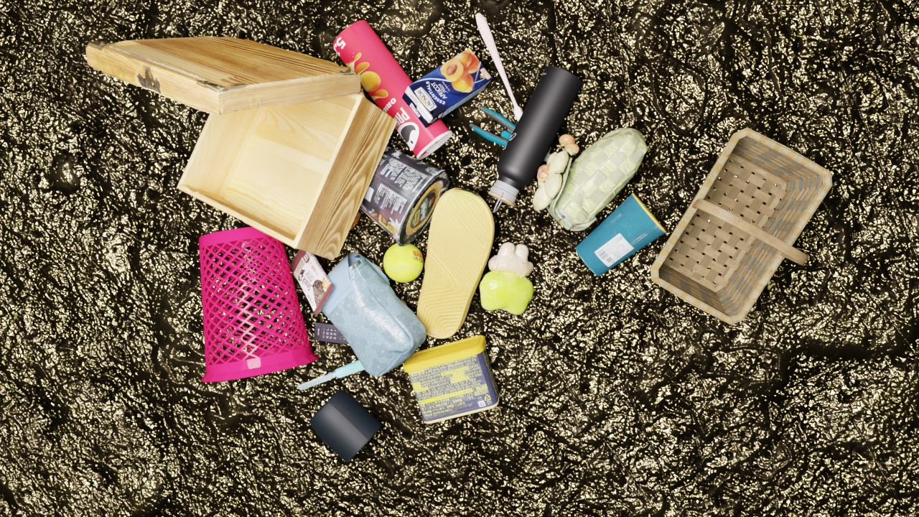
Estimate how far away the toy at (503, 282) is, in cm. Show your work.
Endpoints: (510, 242), (510, 313)
Real size ≈ 11.3 cm
Size in pixels = 313 - 242 = 71 px
Focal length ≈ 660 px
Depth = focal length · real size / size in pixels = 660 · 11.3 / 71 = 105.0 cm
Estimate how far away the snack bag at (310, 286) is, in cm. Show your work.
Endpoints: (297, 252), (325, 301)
Real size ≈ 9.2 cm
Size in pixels = √((325 - 297)² + (301 - 252)²) = 56 px
Depth = focal length · real size / size in pixels = 660 · 9.2 / 56 = 108.4 cm
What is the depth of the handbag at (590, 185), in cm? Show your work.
Endpoints: (633, 128), (564, 228)
Real size ≈ 18.1 cm
Size in pixels = √((633 - 564)² + (228 - 128)²) = 121 px
Depth = focal length · real size / size in pixels = 660 · 18.1 / 121 = 98.7 cm
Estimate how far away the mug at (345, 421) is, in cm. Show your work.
Endpoints: (323, 405), (365, 445)
Real size ≈ 9.8 cm
Size in pixels = √((365 - 323)² + (445 - 405)²) = 58 px
Depth = focal length · real size / size in pixels = 660 · 9.8 / 58 = 111.5 cm
